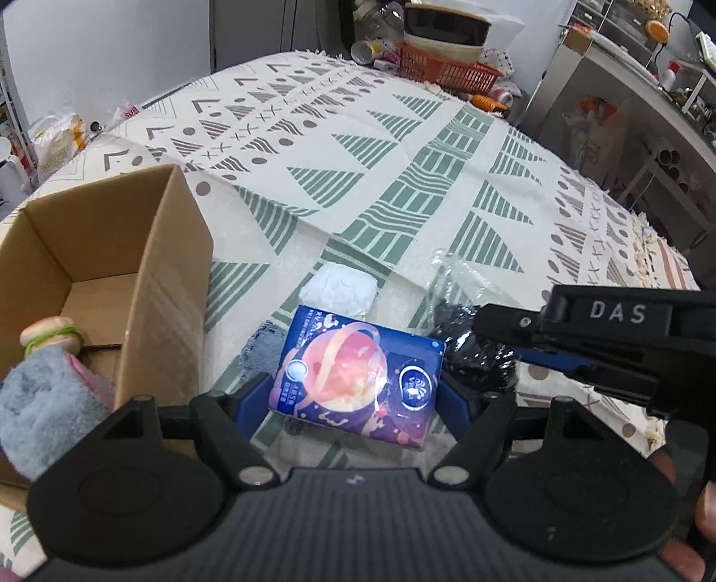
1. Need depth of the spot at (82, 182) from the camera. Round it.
About 0.28 m
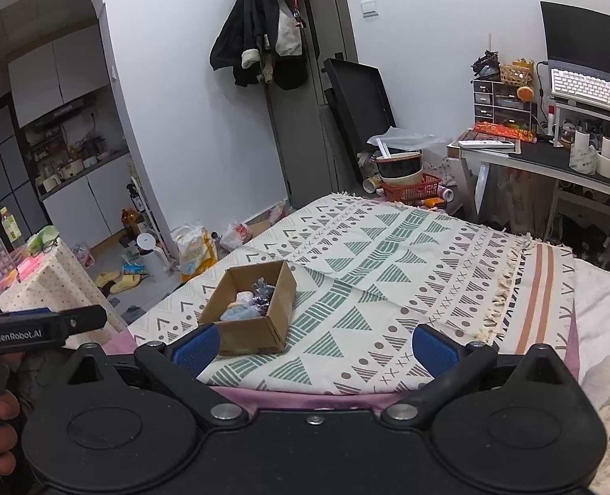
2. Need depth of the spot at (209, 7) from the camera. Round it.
About 1.31 m
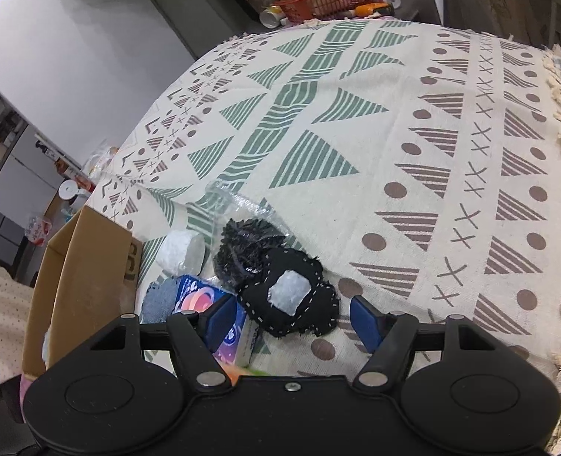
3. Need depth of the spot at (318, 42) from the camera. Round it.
About 0.37 m
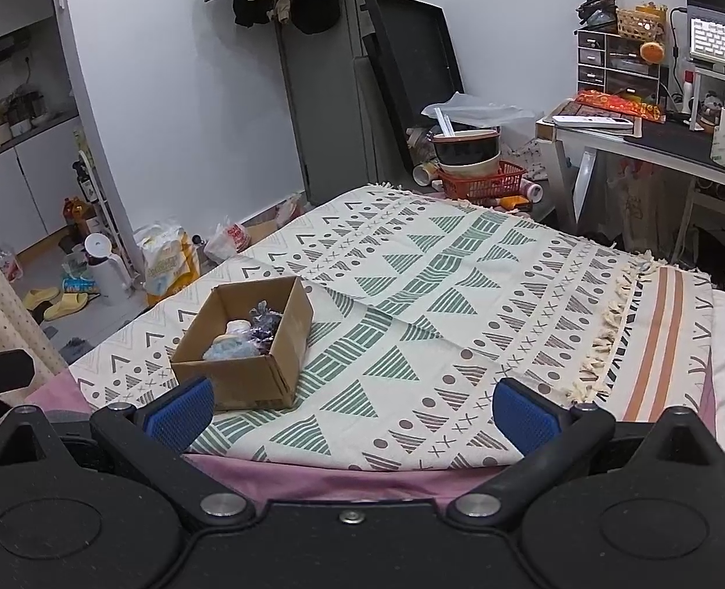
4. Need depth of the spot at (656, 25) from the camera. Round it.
About 0.72 m
